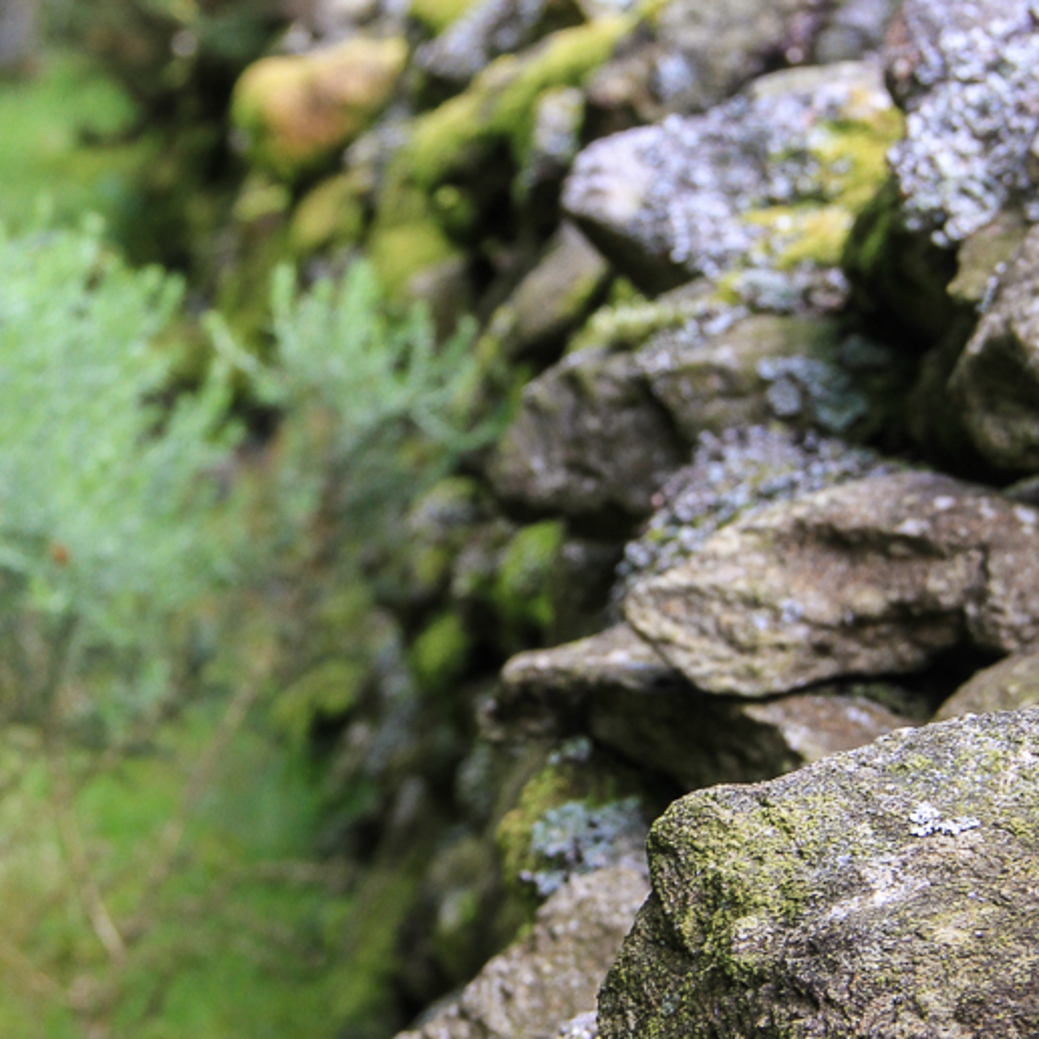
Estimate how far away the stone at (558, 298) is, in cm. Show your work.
Edges: (591, 242), (507, 355)
True size ~ 33.3 cm
Size in pixels = sqrt((591 - 507)**2 + (355 - 242)**2) = 141 px
Focal length ~ 1750 px
Depth = focal length * true size / size in pixels = 1750 * 33.3 / 141 = 413.3 cm
